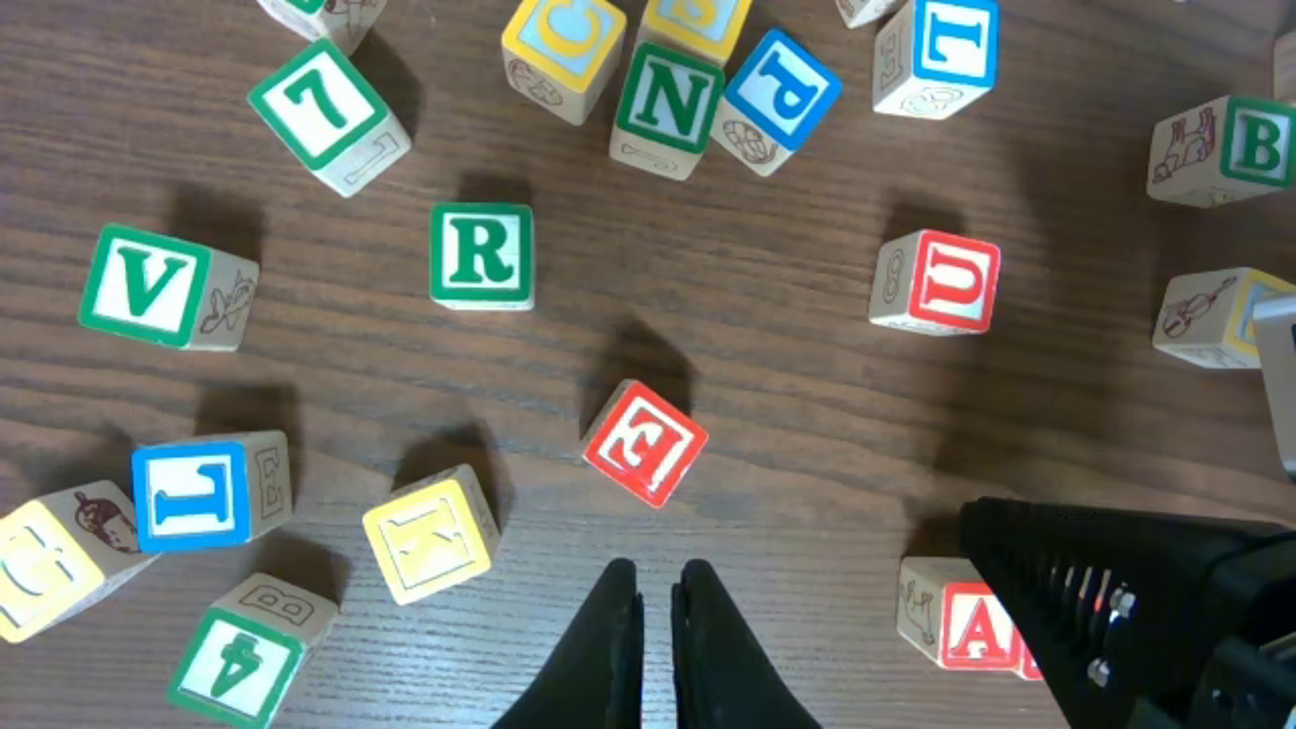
Prompt: In standard pixel coordinates, does the red-faced block at (644, 442) have a smaller x-coordinate than the yellow block at (430, 545)?
Response: no

Prompt: To increase the gap between the yellow block at (430, 545) and the red-faced block at (644, 442) by moving only the yellow block at (430, 545), do I sweep it right or left in the image?
Response: left

